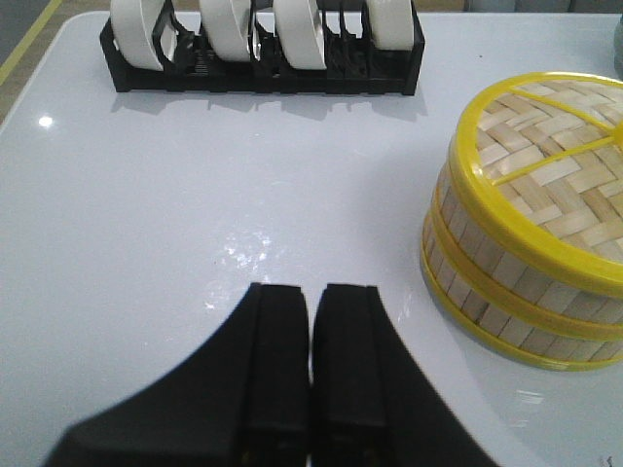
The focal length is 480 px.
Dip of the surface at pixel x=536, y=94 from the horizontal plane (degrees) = 13
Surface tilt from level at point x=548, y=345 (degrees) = 90
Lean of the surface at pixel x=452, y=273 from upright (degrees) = 4
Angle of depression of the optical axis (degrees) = 52
